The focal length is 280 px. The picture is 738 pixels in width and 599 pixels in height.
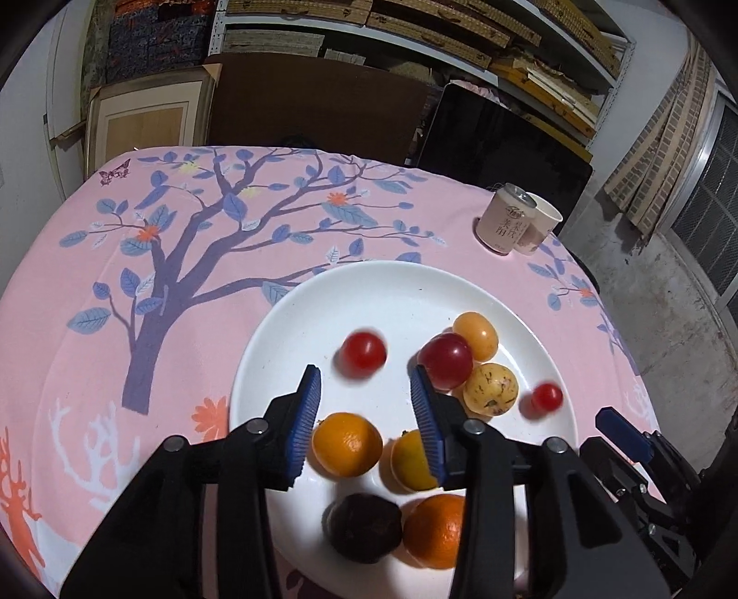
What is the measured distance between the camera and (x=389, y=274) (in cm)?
23.1

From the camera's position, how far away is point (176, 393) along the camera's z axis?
147 millimetres

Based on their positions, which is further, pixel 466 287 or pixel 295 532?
pixel 466 287

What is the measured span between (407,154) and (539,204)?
861mm

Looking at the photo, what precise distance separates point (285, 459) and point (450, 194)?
1.547ft

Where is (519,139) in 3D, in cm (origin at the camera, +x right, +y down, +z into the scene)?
(68.7, -73.0, 97.0)

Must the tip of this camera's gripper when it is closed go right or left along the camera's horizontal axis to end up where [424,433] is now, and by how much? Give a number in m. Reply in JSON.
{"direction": "right", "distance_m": 0.021}

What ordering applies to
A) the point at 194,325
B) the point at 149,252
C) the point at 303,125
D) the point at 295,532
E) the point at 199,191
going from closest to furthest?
the point at 295,532 < the point at 194,325 < the point at 149,252 < the point at 199,191 < the point at 303,125

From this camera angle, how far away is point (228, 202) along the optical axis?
0.927ft

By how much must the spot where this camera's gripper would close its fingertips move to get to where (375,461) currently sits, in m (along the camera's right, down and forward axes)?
(0.006, 0.047, 0.000)

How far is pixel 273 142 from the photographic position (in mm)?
944

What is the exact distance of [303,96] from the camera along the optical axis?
846 mm

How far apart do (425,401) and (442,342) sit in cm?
9.5

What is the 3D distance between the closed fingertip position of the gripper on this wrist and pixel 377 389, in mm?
64

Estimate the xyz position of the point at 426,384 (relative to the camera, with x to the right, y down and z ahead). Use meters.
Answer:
(0.023, 0.031, 0.103)

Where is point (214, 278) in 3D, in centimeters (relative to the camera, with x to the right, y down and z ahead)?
(-12.4, -2.1, 21.0)

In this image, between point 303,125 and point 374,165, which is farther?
point 303,125

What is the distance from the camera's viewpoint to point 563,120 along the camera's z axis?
93.3 cm

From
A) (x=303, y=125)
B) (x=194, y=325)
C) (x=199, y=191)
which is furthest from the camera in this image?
(x=303, y=125)

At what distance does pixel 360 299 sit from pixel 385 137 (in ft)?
3.455

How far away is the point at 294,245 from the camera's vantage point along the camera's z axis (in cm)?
26.5

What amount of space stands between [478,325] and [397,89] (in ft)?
3.567

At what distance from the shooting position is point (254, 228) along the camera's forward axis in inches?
10.53

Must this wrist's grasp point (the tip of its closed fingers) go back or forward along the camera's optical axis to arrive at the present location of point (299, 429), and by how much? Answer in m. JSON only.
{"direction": "back", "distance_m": 0.049}

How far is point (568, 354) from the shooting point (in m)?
0.276

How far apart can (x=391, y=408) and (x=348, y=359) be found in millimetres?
46

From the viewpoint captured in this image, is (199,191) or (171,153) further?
(171,153)
